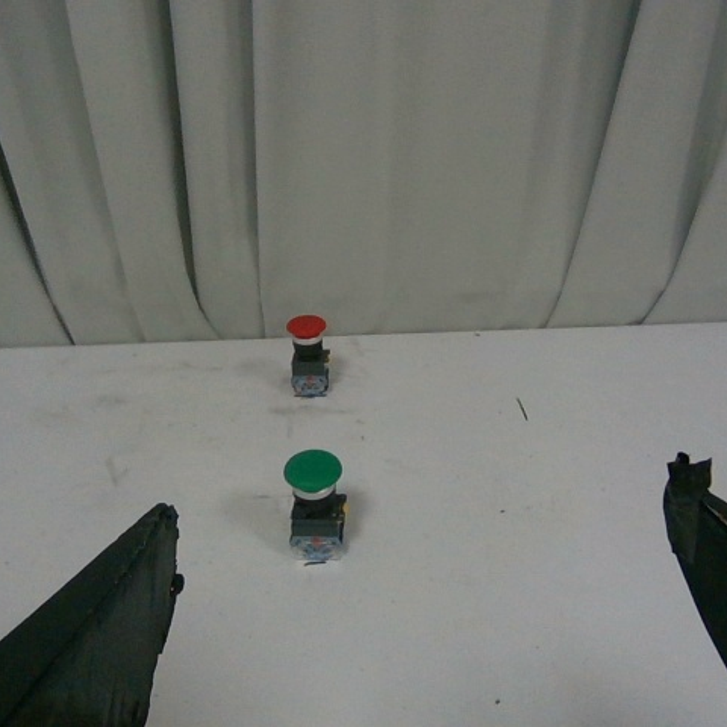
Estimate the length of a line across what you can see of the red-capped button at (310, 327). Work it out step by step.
True size ~ 3.6 cm
Edges: (287, 327), (324, 327)
Size in pixels = 324 - 287 = 37 px
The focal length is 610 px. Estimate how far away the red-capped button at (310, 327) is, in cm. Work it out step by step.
Distance = focal length * true size / size in pixels = 610 * 3.6 / 37 = 59.4 cm
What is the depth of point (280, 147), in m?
0.58
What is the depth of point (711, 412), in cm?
57.4
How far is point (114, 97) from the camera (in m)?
0.54
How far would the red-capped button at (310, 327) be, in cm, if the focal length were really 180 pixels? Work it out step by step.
Distance = focal length * true size / size in pixels = 180 * 3.6 / 37 = 17.5 cm
